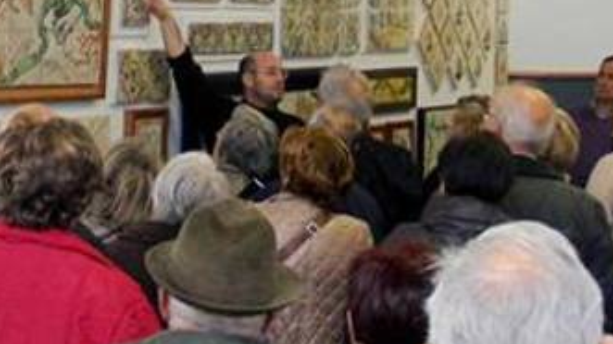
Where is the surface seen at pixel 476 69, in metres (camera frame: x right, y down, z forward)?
(1.11, -0.67, 12.95)

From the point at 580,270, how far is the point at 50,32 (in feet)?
19.2

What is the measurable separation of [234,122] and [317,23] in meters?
3.79

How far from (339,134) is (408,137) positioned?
140 inches

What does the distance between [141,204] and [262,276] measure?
88.6 inches

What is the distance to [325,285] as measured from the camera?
593cm

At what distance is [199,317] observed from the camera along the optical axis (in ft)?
11.8

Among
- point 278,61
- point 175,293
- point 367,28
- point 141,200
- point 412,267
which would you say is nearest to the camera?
point 175,293

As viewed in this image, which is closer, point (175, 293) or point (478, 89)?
point (175, 293)

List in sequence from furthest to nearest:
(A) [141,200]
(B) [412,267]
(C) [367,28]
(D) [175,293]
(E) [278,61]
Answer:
(C) [367,28], (E) [278,61], (A) [141,200], (B) [412,267], (D) [175,293]

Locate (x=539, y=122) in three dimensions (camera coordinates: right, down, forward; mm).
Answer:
(840, -177, 7137)

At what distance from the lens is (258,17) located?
9.92 m

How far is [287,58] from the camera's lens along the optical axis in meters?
10.3

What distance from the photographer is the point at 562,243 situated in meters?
2.59

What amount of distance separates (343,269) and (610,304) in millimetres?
1359

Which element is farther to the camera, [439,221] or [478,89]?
[478,89]

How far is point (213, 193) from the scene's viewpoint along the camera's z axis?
18.5 feet

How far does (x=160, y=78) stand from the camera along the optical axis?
8.97 metres

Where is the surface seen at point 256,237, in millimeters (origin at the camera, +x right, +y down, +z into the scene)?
(-94, 124, 3736)

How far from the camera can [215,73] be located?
372 inches

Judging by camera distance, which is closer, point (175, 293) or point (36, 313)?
point (175, 293)

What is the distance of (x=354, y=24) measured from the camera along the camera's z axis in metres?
11.0

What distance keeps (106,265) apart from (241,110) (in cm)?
281
